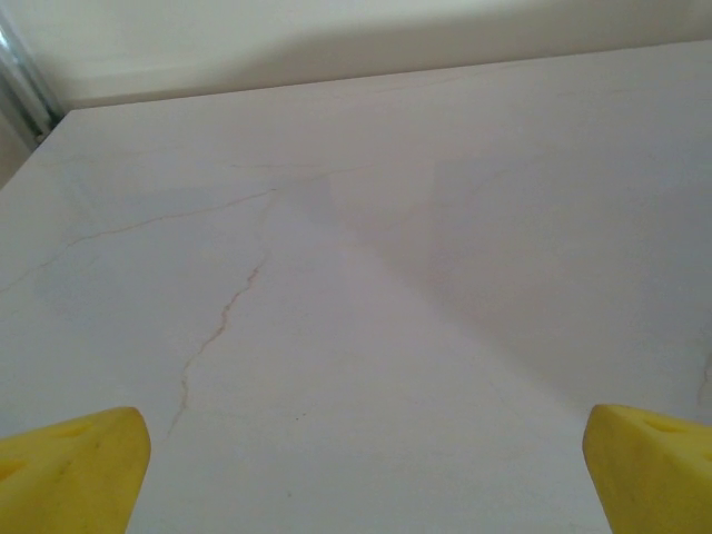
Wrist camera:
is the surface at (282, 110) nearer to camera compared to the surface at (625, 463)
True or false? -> False
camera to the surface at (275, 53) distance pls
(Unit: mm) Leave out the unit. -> 414
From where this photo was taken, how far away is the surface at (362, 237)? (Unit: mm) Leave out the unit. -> 246
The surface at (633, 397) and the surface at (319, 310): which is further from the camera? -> surface at (319, 310)
